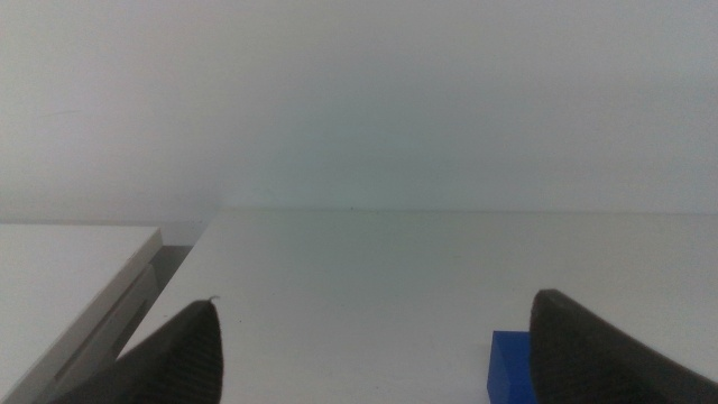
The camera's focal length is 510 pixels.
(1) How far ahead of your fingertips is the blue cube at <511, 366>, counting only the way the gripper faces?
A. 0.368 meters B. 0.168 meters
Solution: B
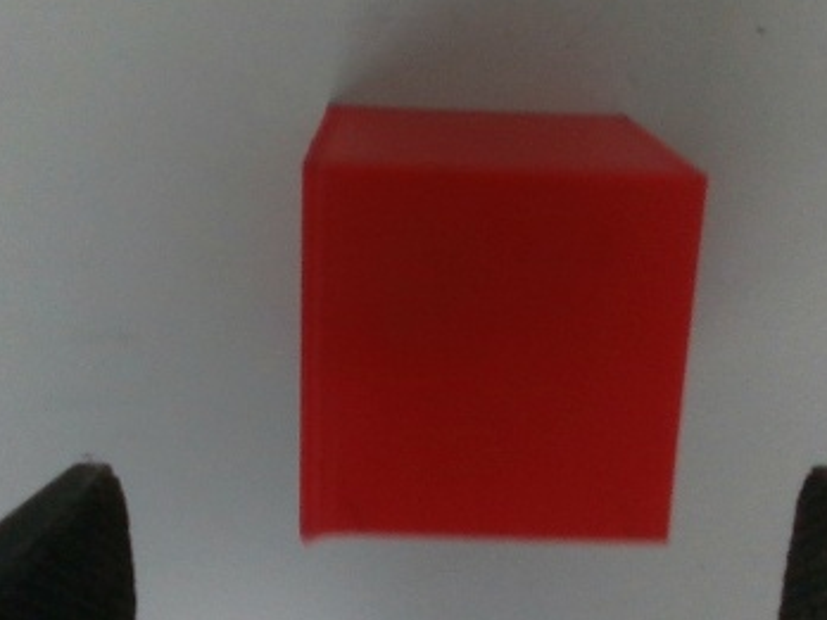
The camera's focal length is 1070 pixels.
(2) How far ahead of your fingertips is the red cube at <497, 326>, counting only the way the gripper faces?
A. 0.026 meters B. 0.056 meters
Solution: A
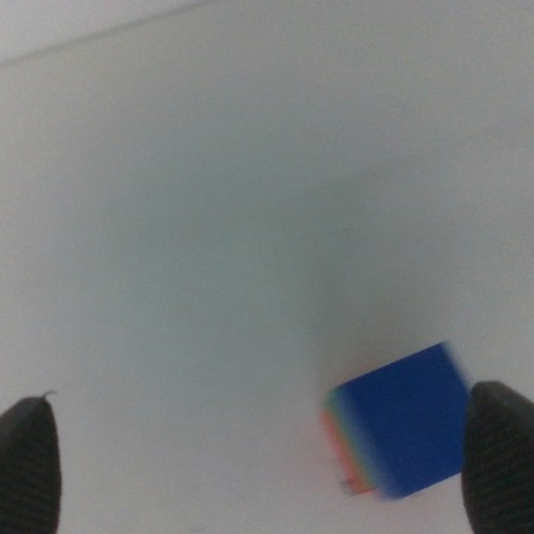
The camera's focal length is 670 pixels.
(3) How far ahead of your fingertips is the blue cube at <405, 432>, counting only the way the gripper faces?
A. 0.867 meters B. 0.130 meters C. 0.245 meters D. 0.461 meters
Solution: B
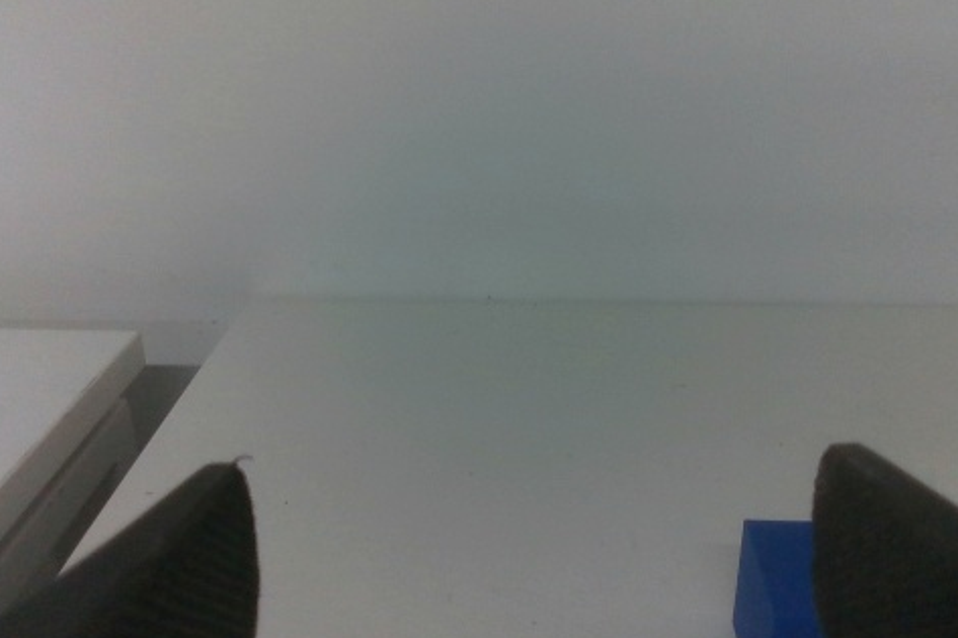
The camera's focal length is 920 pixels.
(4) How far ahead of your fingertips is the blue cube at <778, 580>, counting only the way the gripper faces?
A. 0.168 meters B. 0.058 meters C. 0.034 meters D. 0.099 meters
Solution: A
